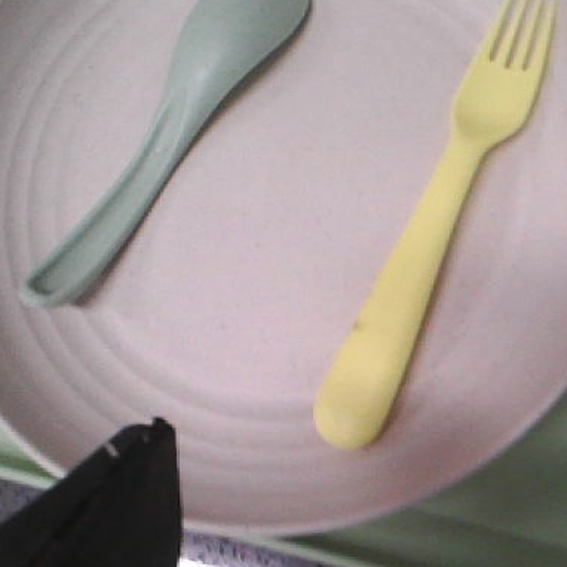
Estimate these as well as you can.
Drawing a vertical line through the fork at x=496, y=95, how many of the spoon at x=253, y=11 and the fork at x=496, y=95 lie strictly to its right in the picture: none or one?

None

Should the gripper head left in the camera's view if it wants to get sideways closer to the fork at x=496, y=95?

No

